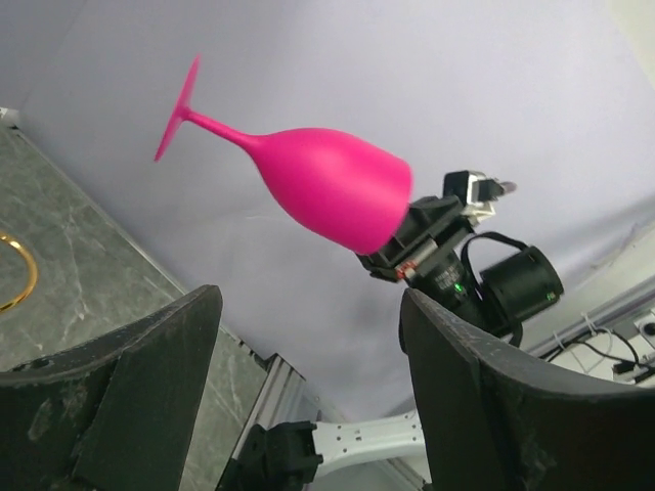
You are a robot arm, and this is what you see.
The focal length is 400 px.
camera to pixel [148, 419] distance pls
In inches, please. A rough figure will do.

4 in

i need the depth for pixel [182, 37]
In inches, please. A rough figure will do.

27 in

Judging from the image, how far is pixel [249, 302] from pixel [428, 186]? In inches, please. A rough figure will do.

17 in

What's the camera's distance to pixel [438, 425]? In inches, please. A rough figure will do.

4 in

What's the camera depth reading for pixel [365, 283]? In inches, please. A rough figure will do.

31 in

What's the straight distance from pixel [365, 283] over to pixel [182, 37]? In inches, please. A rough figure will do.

22 in

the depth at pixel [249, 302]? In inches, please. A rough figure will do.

33 in

